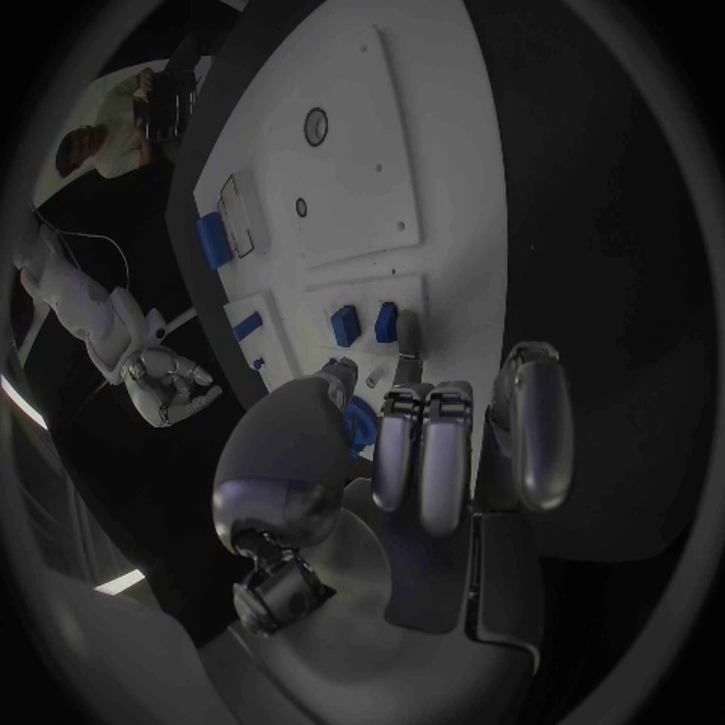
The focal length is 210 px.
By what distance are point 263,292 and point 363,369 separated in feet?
0.458

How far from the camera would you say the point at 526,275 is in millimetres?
94

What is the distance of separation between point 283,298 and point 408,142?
0.178 m

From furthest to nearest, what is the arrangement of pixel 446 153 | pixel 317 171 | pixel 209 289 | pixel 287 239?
1. pixel 209 289
2. pixel 287 239
3. pixel 317 171
4. pixel 446 153

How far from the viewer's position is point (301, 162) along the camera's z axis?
0.119 metres

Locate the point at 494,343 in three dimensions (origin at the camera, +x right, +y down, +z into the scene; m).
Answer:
(0.088, -0.011, 0.121)

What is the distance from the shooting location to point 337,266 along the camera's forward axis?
0.159m

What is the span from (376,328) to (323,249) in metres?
0.067

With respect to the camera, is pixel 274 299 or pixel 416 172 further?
pixel 274 299

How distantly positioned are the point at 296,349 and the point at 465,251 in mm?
206

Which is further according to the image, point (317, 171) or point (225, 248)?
point (225, 248)

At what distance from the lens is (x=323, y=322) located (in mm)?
187

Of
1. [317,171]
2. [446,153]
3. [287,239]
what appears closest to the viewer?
[446,153]

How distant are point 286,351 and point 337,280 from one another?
0.121 m

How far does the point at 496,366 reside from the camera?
127 millimetres

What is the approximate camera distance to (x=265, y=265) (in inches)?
8.16

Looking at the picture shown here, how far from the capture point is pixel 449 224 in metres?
0.104

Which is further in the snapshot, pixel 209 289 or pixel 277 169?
pixel 209 289

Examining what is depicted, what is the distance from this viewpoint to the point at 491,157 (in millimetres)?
73

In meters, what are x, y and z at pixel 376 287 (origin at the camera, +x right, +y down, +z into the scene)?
(0.009, -0.043, 0.141)

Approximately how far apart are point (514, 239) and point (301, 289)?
7.17 inches

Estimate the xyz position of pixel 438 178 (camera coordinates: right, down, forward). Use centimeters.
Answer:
(4.2, -8.4, 9.4)

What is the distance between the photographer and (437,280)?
0.124 m
